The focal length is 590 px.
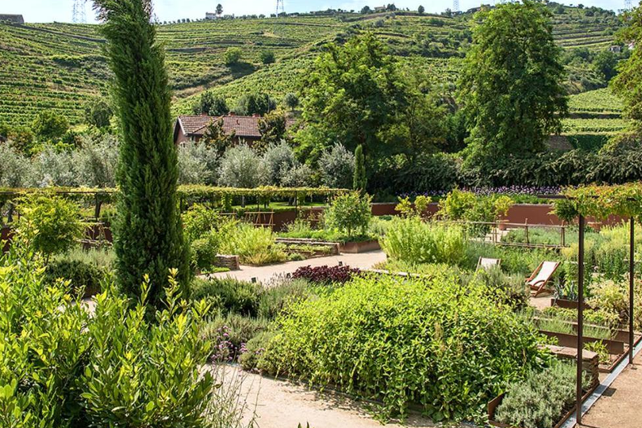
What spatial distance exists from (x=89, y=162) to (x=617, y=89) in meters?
24.9

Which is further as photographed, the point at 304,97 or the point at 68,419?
the point at 304,97

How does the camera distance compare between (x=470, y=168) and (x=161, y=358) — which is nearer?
(x=161, y=358)

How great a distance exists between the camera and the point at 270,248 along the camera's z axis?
15.3m

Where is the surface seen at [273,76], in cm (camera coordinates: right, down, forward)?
(-596, -1750, 7415)

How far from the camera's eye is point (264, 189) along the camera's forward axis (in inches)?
857

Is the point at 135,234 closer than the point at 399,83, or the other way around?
the point at 135,234

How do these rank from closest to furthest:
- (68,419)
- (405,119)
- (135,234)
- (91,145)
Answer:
1. (68,419)
2. (135,234)
3. (91,145)
4. (405,119)

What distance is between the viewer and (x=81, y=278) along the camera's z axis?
10760 millimetres

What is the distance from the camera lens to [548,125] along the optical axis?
2924cm

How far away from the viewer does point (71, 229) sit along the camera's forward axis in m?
11.1

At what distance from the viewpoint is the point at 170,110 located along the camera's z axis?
25.6ft

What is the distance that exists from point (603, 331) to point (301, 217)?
15.0 metres

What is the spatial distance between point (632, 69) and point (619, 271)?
19.8 meters

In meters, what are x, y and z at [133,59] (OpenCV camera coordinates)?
(-2.33, -1.92, 7.29)

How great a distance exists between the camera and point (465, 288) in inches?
281

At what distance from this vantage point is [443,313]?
20.0 ft

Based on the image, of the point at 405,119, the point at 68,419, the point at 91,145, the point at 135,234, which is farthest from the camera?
the point at 405,119

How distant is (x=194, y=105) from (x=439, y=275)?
58263mm

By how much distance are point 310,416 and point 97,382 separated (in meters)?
3.47

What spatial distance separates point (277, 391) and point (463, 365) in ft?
6.15

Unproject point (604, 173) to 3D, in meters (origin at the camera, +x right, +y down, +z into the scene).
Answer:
(12.46, -1.79, 25.83)

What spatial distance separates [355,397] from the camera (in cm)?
589
